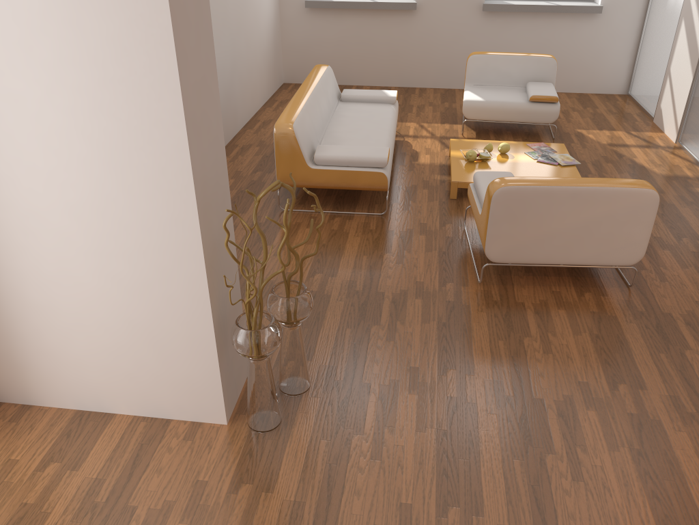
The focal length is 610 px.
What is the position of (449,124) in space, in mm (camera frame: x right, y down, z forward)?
(1051, -1453, 6361)

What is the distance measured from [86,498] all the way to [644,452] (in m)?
2.24

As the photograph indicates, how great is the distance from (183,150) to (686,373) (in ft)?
8.34

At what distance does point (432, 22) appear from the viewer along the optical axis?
23.8 ft

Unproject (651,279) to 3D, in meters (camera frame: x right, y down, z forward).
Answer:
(1.84, 0.10, 3.69)

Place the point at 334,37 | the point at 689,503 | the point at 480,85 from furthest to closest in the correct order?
the point at 334,37 > the point at 480,85 > the point at 689,503

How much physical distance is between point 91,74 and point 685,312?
3189 millimetres

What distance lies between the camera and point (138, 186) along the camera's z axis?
83.0 inches

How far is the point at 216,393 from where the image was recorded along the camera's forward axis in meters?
2.56

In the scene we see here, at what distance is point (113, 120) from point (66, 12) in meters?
0.34

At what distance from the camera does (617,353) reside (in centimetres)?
307

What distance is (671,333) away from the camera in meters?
3.22

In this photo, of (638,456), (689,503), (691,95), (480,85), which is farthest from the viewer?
(480,85)

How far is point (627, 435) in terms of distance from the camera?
102 inches

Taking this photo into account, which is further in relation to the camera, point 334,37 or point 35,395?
point 334,37

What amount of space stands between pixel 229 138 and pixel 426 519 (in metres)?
4.47

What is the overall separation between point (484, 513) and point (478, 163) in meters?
3.25

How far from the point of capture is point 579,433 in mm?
2602

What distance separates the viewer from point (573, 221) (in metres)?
3.36

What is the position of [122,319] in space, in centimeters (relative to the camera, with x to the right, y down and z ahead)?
(-91, 23, 242)

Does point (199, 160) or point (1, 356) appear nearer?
point (199, 160)

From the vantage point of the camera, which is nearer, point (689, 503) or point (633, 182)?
point (689, 503)

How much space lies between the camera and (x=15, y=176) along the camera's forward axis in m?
2.15
